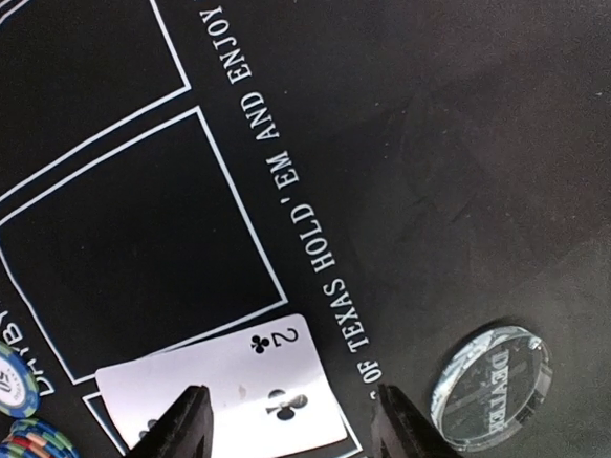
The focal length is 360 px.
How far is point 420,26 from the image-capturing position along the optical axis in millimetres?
108

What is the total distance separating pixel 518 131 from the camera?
0.385 ft

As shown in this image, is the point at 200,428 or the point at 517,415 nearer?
the point at 200,428

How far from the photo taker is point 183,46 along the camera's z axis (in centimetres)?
10.1

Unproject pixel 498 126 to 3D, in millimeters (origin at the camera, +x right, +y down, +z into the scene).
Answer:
(72, -38, 116)

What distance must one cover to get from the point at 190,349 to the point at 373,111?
10.2 centimetres

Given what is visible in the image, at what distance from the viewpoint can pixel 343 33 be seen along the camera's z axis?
106 millimetres

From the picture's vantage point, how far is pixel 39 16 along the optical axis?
0.299 ft

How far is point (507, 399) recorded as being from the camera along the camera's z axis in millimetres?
129

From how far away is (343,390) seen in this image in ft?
0.41

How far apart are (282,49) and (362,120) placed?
35mm

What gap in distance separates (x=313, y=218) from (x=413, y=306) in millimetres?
48

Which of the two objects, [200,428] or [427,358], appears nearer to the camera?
[200,428]

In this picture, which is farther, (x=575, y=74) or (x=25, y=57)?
(x=575, y=74)

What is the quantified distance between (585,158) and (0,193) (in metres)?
0.24

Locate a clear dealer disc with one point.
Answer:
(488, 387)

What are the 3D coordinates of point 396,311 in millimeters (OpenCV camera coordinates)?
(32, 29, 122)

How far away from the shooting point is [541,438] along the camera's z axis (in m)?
0.14
